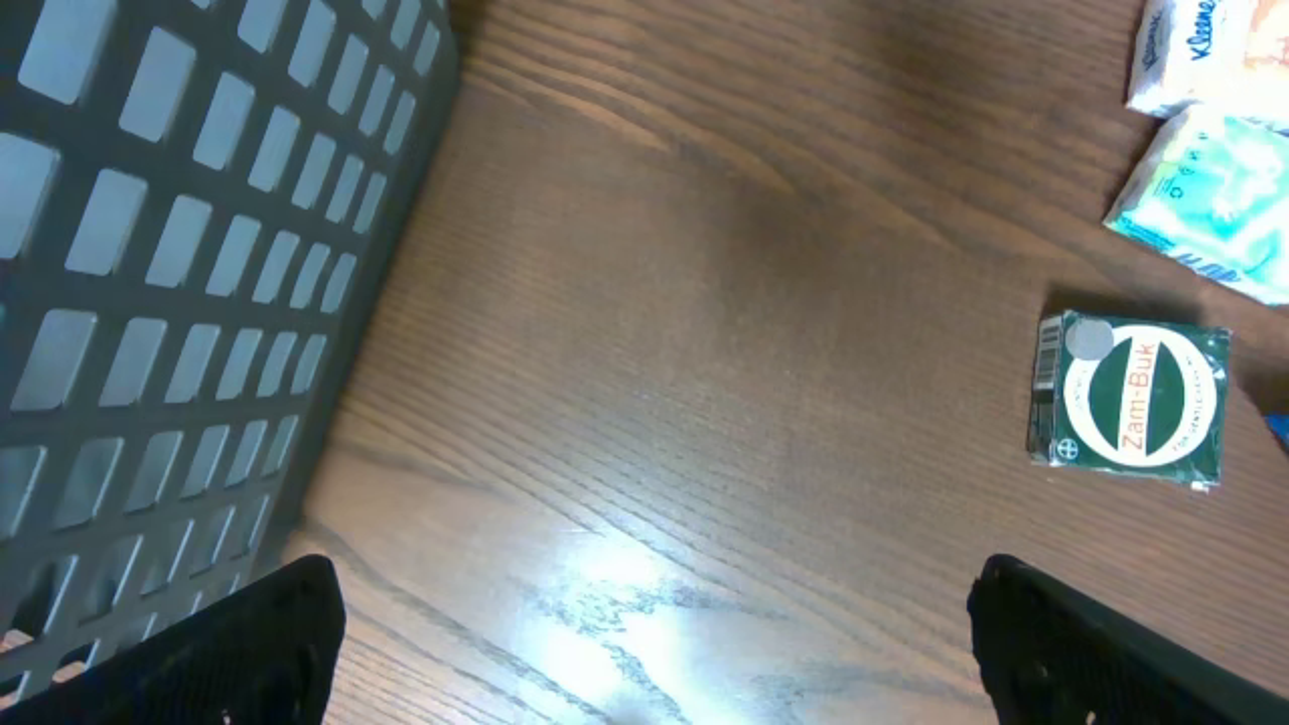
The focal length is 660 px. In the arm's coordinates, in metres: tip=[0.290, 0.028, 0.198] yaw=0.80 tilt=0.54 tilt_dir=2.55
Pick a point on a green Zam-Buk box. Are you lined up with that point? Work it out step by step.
Green Zam-Buk box: at (1130, 373)
Spot straight below the gripper: (693, 472)
Gap right in the image: about 0.175 m
Gap up in the image: about 0.044 m
Image right, in the arm's axes = (cos(yaw), sin(yaw)) = (cos(0.80), sin(0.80)) = (0.697, 0.717)
Image up, in the arm's axes = (-sin(yaw), cos(yaw)) = (-0.717, 0.697)
Move = gap right * image right + gap up * image up = 0.175 * (0.697, 0.717) + 0.044 * (-0.717, 0.697) = (0.090, 0.156) m
New position = tip + move = (0.290, 0.028) + (0.090, 0.156) = (0.380, 0.184) m
Length of the move = sqrt(0.090^2 + 0.156^2) = 0.180 m
Lined up (within 0.02 m)? 0.180 >= 0.02, so no
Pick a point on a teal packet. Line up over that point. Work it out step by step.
Teal packet: at (1201, 204)
Spot straight below the gripper: (693, 472)
Gap right in the image: about 0.200 m
Gap up in the image: about 0.110 m
Image right, in the arm's axes = (cos(yaw), sin(yaw)) = (cos(0.80), sin(0.80)) = (0.697, 0.717)
Image up, in the arm's axes = (-sin(yaw), cos(yaw)) = (-0.717, 0.697)
Move = gap right * image right + gap up * image up = 0.200 * (0.697, 0.717) + 0.110 * (-0.717, 0.697) = (0.061, 0.220) m
New position = tip + move = (0.290, 0.028) + (0.061, 0.220) = (0.351, 0.248) m
Length of the move = sqrt(0.061^2 + 0.220^2) = 0.228 m
Lined up to begin with (within 0.02 m)? 0.228 >= 0.02, so no
